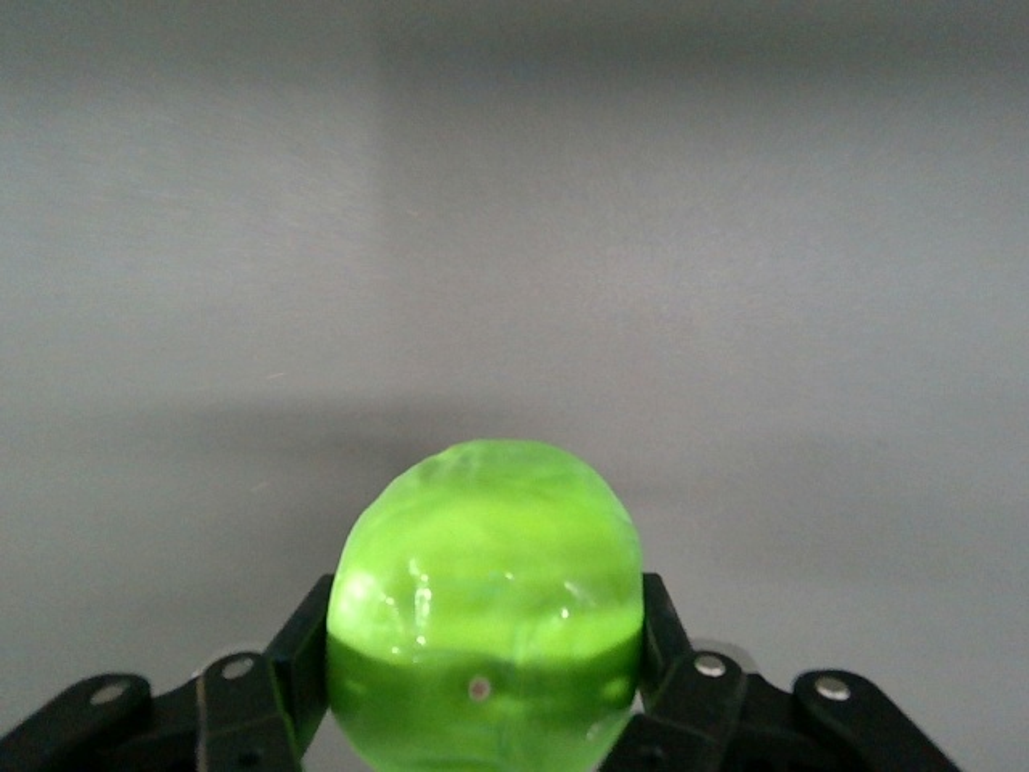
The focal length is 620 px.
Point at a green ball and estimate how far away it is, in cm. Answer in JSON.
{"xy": [487, 599], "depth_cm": 11.3}
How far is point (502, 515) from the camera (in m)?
0.121
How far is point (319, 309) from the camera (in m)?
0.317
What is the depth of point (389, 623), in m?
0.114
